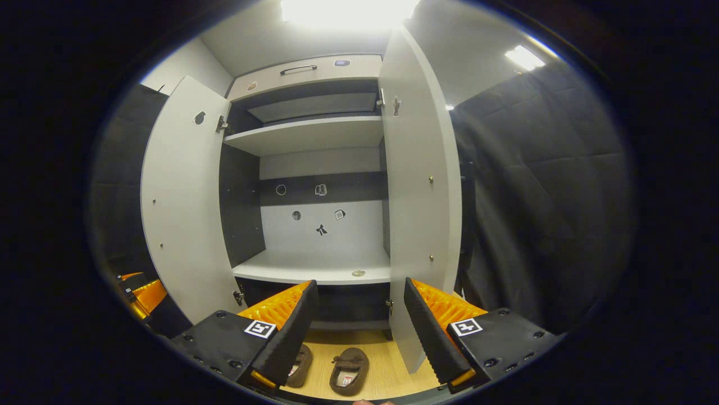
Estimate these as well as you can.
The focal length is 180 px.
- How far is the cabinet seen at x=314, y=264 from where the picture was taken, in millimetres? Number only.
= 511
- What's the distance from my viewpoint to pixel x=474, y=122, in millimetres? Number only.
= 881
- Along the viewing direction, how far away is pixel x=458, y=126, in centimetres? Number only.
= 105.3
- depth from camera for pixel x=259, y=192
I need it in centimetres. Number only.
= 64.8
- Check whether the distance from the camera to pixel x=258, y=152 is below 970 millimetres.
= yes
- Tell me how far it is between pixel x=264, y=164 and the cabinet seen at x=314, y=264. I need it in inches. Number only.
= 19.6
